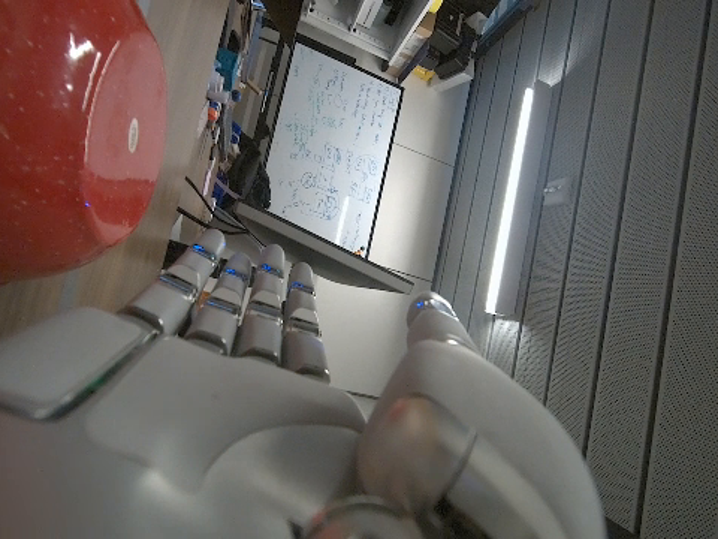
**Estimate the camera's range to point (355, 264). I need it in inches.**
Seen from the camera, point (355, 264) lies at a depth of 25.0 inches.

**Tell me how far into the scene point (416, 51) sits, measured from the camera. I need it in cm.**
Seen from the camera, point (416, 51) lies at a depth of 237.5 centimeters.

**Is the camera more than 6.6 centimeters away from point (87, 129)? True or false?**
True

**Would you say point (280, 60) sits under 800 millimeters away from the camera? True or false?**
False

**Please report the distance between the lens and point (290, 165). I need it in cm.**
The distance from the camera to point (290, 165) is 200.8 centimeters.

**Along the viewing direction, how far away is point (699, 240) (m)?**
Measured from the camera, point (699, 240) is 1.232 meters away.

